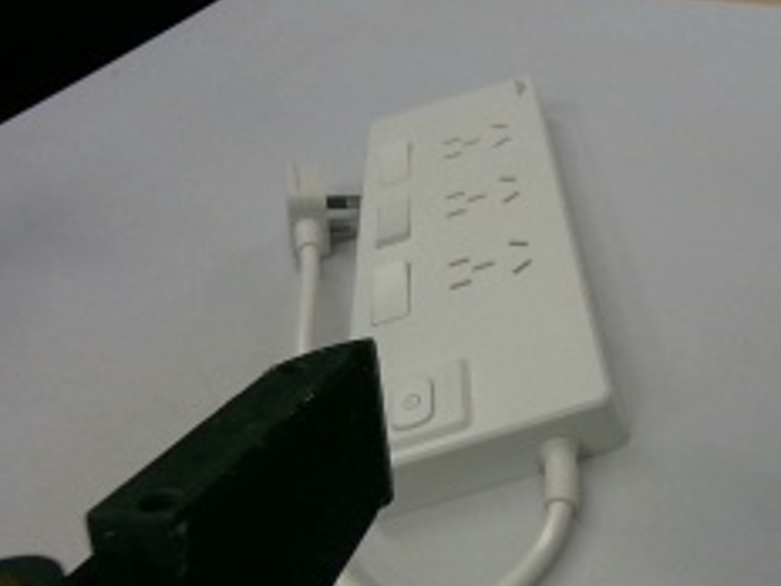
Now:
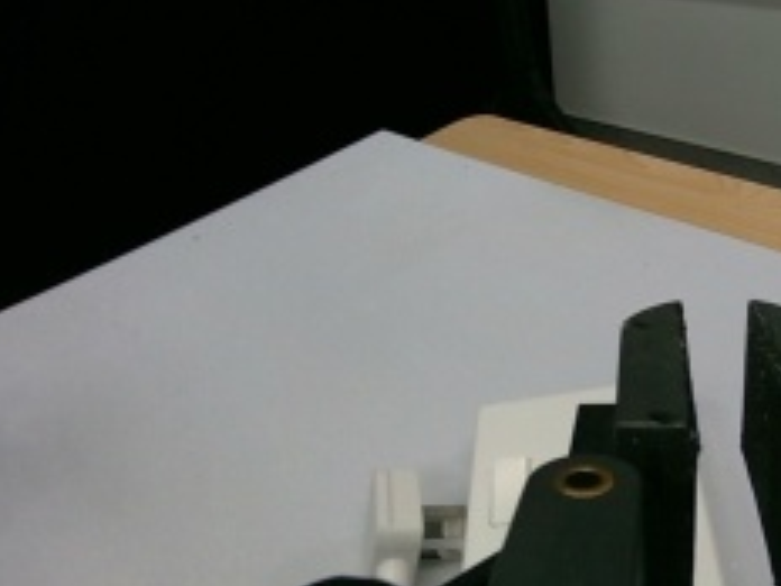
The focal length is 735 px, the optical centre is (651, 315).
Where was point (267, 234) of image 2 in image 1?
[182, 59]
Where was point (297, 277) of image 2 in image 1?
[214, 84]
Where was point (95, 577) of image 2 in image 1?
[78, 294]
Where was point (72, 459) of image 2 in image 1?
[41, 233]
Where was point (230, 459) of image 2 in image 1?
[174, 209]
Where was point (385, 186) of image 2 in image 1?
[285, 7]
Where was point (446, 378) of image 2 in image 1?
[350, 127]
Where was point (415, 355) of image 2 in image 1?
[323, 117]
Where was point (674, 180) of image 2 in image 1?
out of view
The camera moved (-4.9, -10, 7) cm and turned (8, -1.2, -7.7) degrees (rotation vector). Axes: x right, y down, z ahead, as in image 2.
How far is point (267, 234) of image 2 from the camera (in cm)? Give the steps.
Same point in image 1: (182, 59)
Lens distortion: small
Corrected for the turn = (182, 59) rotated by (-8, 1.2, 7.7) degrees = (252, 116)
Parallax in y = 116 - 234 = -118 px
Pixels from centre = 116 - 315 = -199 px
Depth = (focal length * move down - pixels from centre * move ahead) / parallax = (735 * (-10) - (-199) * 7) / (-118) = (-7350 - (-1393)) / (-118) = -5957 / (-118) = 50.5 cm
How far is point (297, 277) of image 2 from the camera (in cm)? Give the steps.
Same point in image 1: (214, 84)
Lens distortion: small
Corrected for the turn = (214, 84) rotated by (-8, 1.2, 7.7) degrees = (277, 142)
Parallax in y = 142 - 277 = -135 px
Pixels from centre = 142 - 315 = -173 px
Depth = (focal length * move down - pixels from centre * move ahead) / parallax = (735 * (-10) - (-173) * 7) / (-135) = (-7350 - (-1211)) / (-135) = -6139 / (-135) = 45.5 cm
